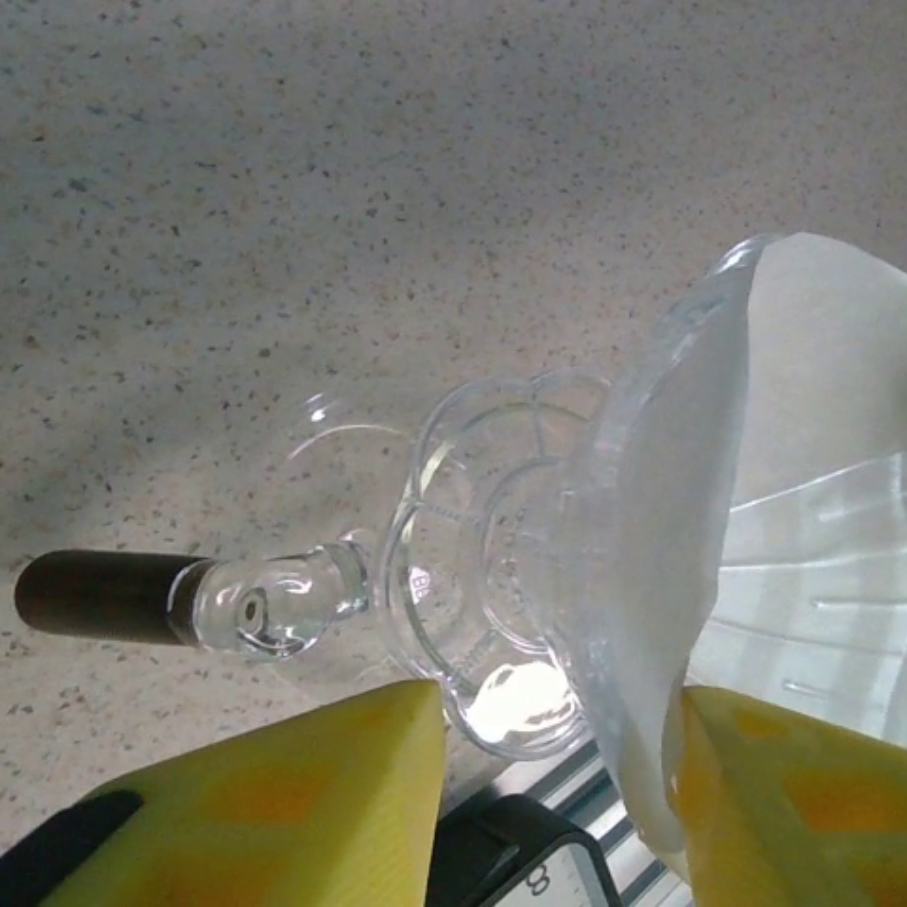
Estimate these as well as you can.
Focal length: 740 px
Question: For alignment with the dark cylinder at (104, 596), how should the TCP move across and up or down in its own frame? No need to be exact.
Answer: In the tool frame, pointing the fingers straight at the dark cylinder at (104, 596) calls for a shift of 10 centimeters left and 3 centimeters down.

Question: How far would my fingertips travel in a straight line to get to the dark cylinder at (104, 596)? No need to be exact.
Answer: The distance separating the dark cylinder at (104, 596) from the fingertips is 13 centimeters.

